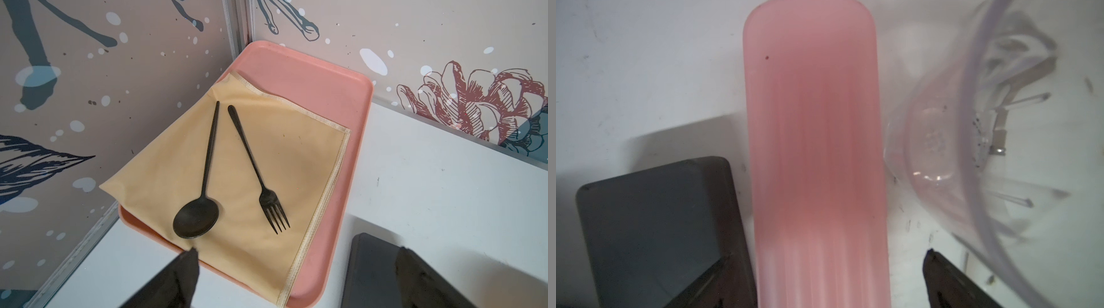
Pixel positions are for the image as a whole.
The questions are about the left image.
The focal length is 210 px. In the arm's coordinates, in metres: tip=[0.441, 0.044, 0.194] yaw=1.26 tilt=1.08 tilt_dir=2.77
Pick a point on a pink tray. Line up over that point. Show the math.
Pink tray: at (310, 72)
Going straight down, the gripper lands at: (280, 279)
Offset right in the picture ~ 0.044 m
Offset up in the picture ~ 0.336 m
Picture right, in the arm's axes = (cos(yaw), sin(yaw)) = (cos(1.26), sin(1.26)) = (0.306, 0.952)
Picture up, in the arm's axes = (-sin(yaw), cos(yaw)) = (-0.952, 0.306)
Move = offset right * picture right + offset up * picture up = 0.044 * (0.306, 0.952) + 0.336 * (-0.952, 0.306) = (-0.306, 0.145) m
New position = tip + move = (0.441, 0.044) + (-0.306, 0.145) = (0.135, 0.189) m
Length of the move = sqrt((-0.306)**2 + 0.145**2) = 0.339 m
Already lined up (within 0.02 m)? 0.339 >= 0.02, so no
